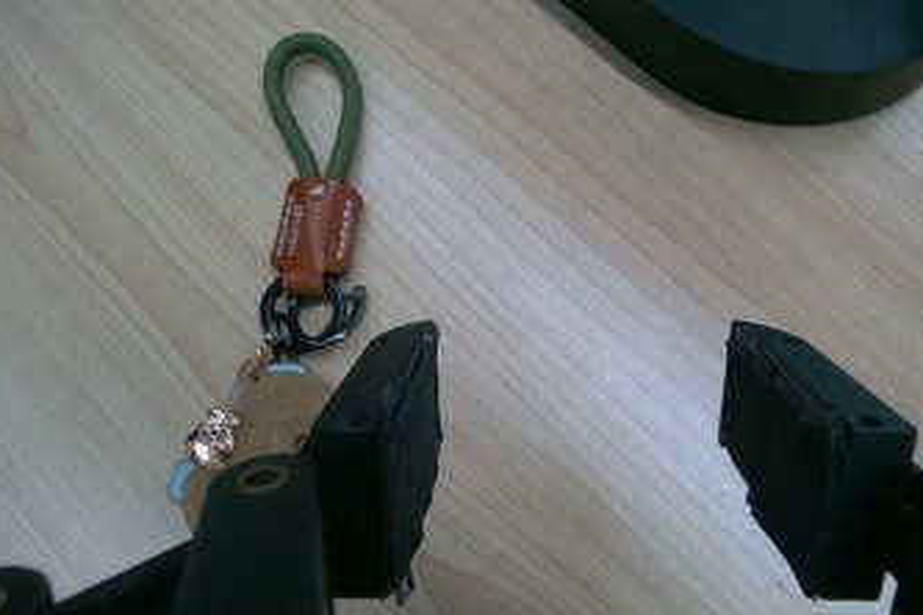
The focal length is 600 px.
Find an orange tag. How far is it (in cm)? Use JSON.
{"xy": [322, 200], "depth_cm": 19.9}
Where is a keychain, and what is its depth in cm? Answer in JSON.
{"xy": [253, 428], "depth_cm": 18.6}
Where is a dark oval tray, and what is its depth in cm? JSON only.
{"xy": [857, 45], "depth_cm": 22.8}
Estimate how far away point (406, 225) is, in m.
0.209
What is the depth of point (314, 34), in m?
0.222
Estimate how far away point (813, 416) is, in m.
0.073
